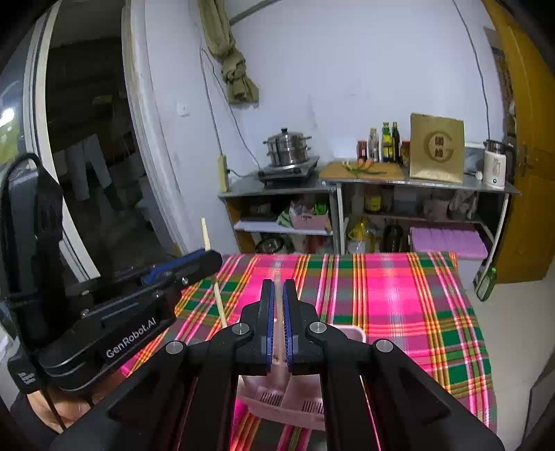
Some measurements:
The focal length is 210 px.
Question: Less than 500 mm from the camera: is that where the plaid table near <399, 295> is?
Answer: yes

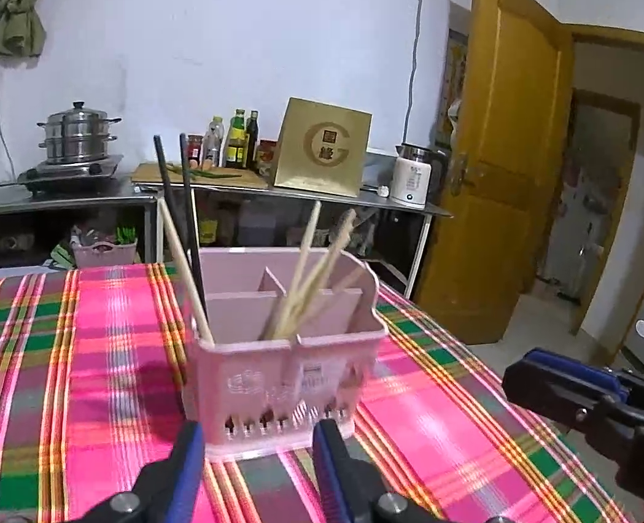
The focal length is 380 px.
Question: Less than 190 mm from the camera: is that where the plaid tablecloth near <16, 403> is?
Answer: no

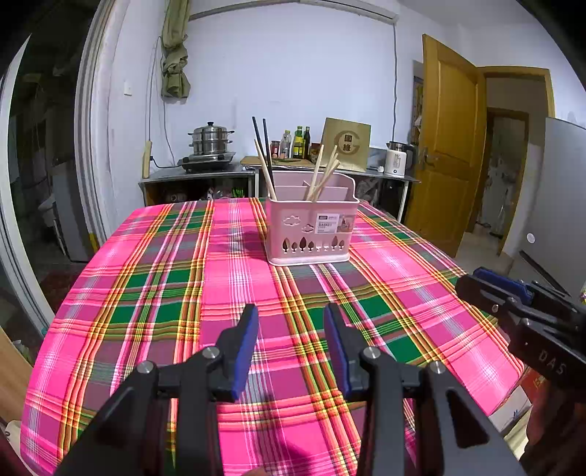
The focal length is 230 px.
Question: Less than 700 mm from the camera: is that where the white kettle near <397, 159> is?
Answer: no

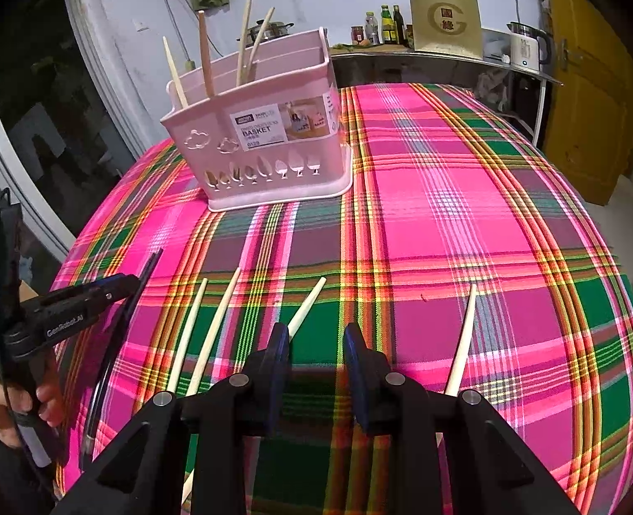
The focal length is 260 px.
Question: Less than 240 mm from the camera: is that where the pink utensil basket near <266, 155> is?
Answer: yes

